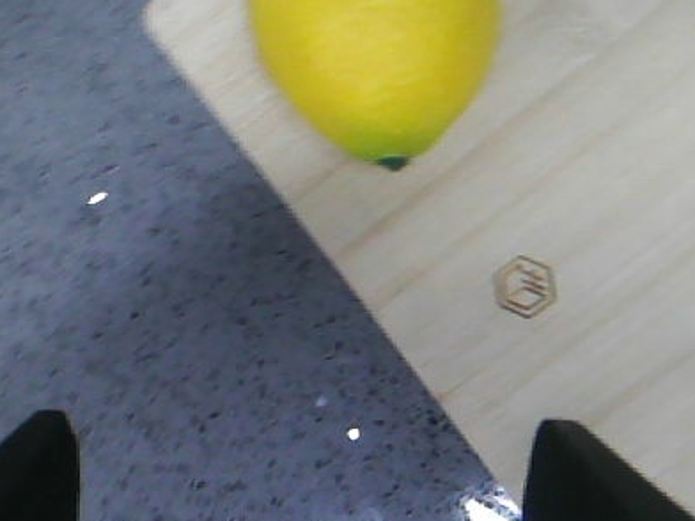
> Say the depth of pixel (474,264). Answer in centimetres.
25.4 centimetres
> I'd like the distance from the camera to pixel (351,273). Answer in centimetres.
25.6 centimetres
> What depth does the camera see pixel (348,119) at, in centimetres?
21.5 centimetres
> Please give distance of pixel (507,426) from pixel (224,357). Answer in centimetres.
8.8 centimetres
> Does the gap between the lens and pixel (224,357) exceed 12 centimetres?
yes
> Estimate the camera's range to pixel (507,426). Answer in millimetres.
249 millimetres
